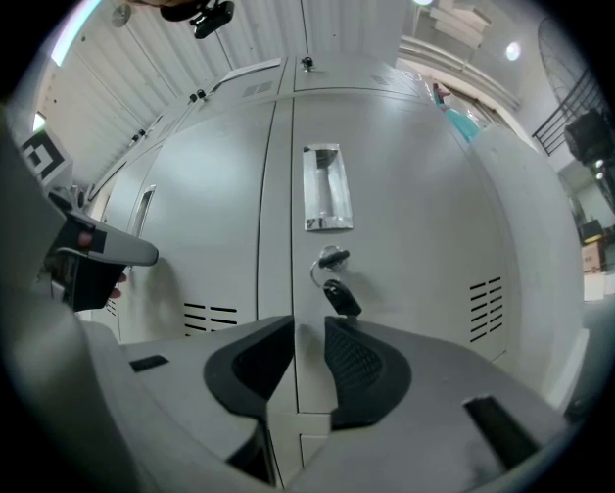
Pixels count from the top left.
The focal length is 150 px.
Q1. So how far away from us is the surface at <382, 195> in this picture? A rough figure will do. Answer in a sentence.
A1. The depth of the surface at <382, 195> is 0.13 m.

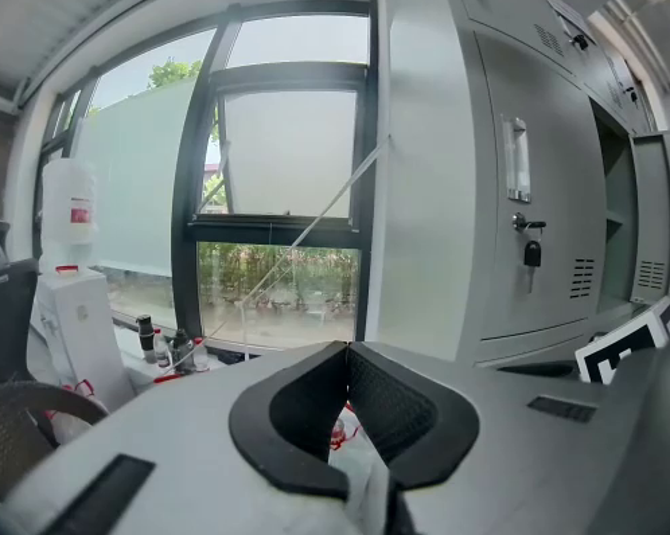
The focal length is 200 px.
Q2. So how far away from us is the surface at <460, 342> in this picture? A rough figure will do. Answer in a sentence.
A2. The depth of the surface at <460, 342> is 0.20 m.

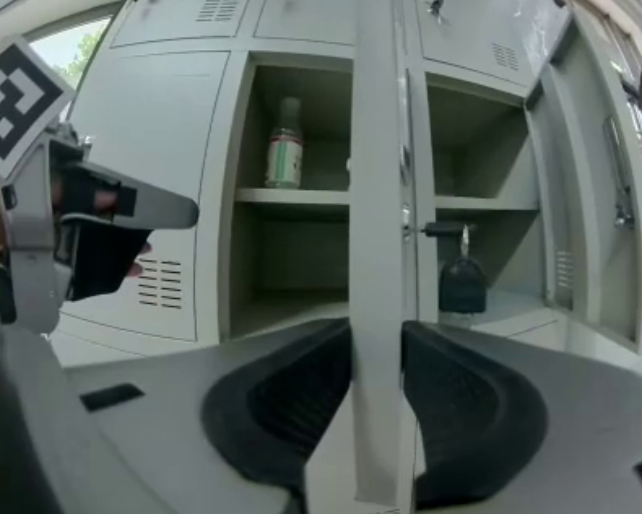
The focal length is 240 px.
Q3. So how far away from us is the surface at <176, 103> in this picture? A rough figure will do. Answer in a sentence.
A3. The depth of the surface at <176, 103> is 0.30 m.

